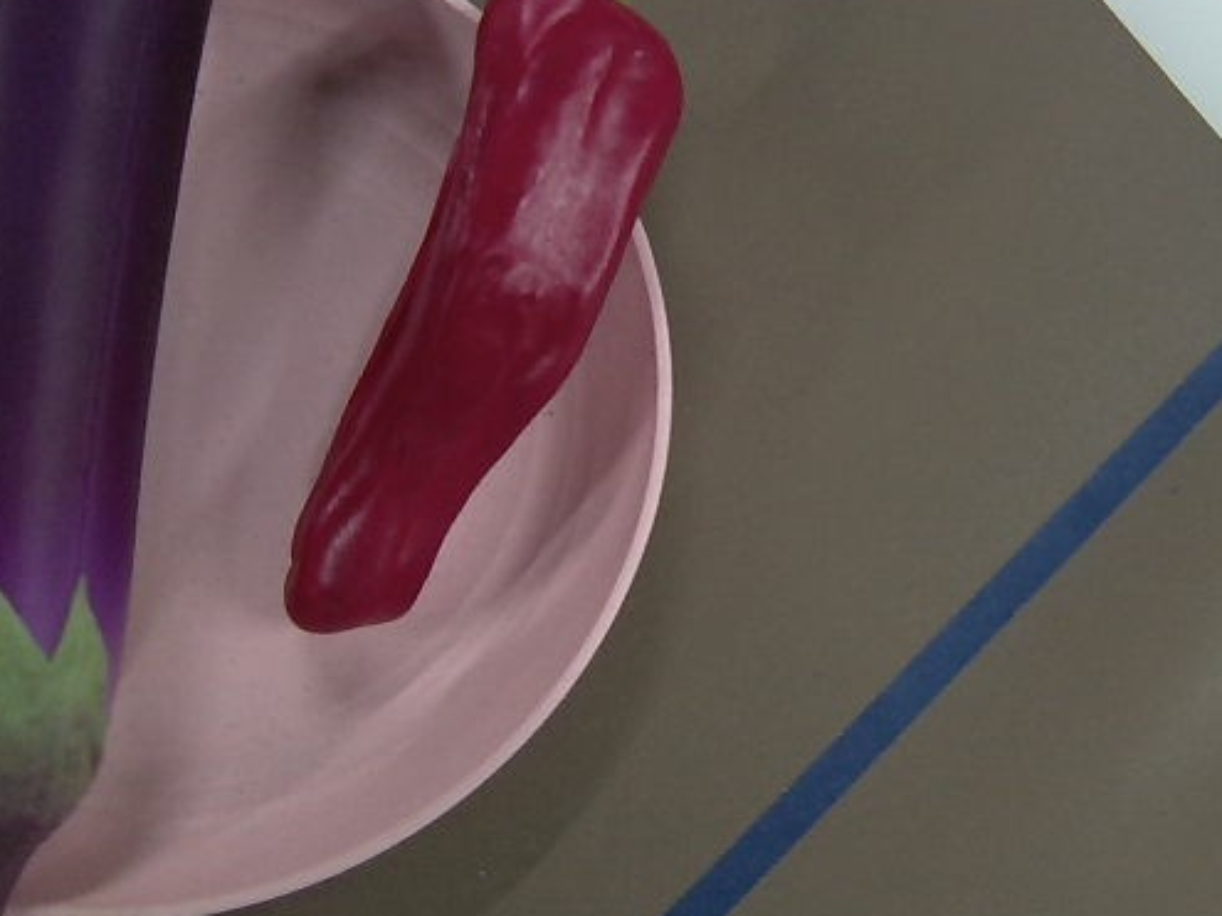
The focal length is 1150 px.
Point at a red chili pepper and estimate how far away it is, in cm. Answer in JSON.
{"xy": [497, 312], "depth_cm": 21.2}
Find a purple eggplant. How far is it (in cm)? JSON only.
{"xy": [87, 213], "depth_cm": 20.0}
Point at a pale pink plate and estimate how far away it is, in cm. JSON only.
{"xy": [260, 754], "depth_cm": 24.0}
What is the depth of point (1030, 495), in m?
0.28
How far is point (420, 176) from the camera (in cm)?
26.1
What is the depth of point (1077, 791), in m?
0.28
